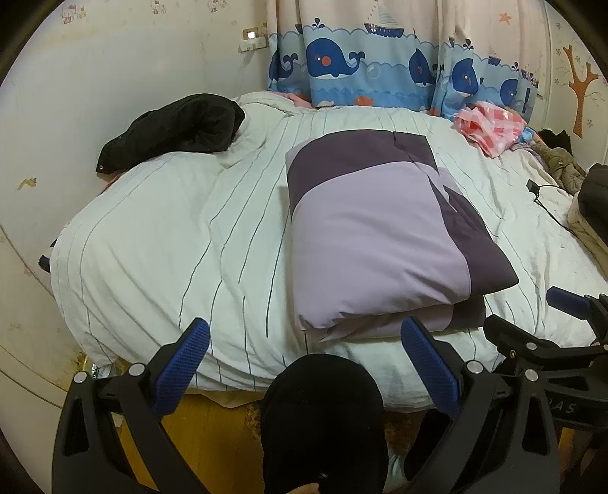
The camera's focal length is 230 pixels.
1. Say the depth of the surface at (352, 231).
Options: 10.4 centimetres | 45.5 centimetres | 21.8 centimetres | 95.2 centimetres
21.8 centimetres
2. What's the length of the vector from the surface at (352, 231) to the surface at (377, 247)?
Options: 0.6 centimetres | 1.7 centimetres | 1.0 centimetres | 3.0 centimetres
3.0 centimetres
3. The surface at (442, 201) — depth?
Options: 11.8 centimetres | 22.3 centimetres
22.3 centimetres
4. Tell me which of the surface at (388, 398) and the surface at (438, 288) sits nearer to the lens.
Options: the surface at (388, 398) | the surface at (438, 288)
the surface at (438, 288)
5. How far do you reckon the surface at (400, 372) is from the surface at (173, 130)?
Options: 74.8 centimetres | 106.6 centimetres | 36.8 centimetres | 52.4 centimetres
74.8 centimetres
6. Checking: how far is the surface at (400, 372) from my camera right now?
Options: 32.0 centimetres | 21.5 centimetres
21.5 centimetres
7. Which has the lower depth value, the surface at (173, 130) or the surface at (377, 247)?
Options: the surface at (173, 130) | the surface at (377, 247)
the surface at (377, 247)
